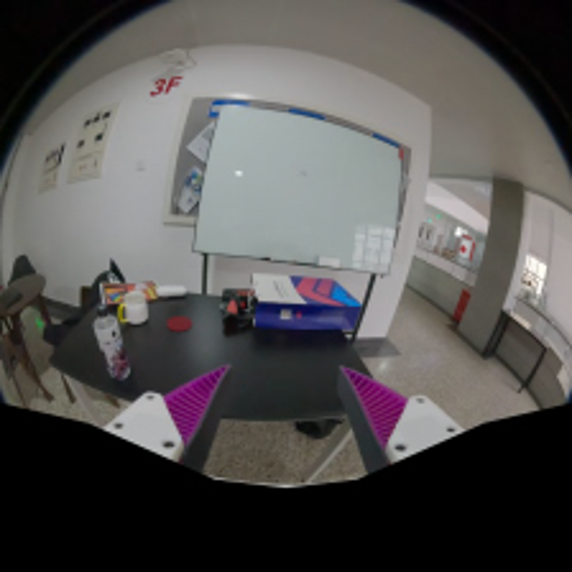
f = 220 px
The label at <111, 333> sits 35 centimeters from the camera.
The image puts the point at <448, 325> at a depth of 298 centimeters.
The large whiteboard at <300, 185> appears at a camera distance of 114 centimeters.
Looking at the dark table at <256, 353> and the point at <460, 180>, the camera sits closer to the dark table at <256, 353>.
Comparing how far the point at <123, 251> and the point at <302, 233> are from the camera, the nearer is the point at <302, 233>.
